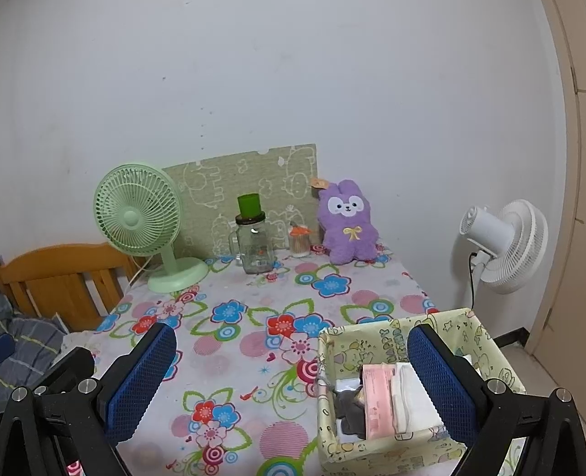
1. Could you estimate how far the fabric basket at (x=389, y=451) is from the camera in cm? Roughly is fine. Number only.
16
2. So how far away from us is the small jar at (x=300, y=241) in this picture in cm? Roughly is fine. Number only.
71
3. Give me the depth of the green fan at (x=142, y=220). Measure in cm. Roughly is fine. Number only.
53
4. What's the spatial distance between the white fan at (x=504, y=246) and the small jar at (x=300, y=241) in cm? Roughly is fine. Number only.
58
